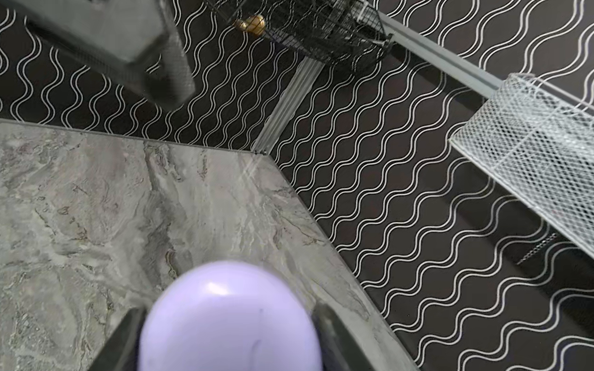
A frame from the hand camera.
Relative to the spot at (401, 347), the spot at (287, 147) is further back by 0.239 metres.
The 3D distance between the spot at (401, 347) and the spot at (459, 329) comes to 0.095 metres.
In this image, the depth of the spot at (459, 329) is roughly 0.629 metres.
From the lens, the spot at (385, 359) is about 0.590 metres away.
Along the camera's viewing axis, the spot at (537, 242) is 0.572 metres out.
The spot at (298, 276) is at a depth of 0.595 metres.
